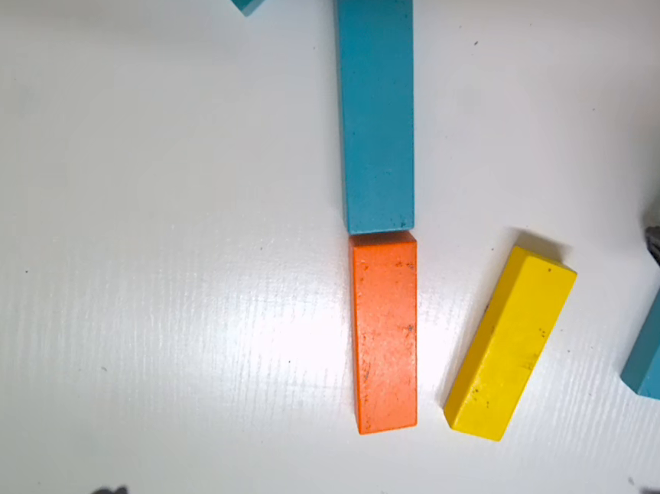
Distance of the orange bar near (385, 331) from the lens?

231 mm.

I'd like the distance from the camera to the loose yellow bar near (512, 343).

240 mm.

From where this photo was taken, how far away is point (504, 282)?

239 mm.

Which one is more in the foreground, point (381, 230) or point (281, 396)?

Point (381, 230).

Is it point (487, 376) or the teal bar near (376, 108) that's closer to the camera?

The teal bar near (376, 108).

what is distance of point (611, 60) to the camera

217 mm.

How far is point (216, 149) from where the picture was taken?

215 mm.

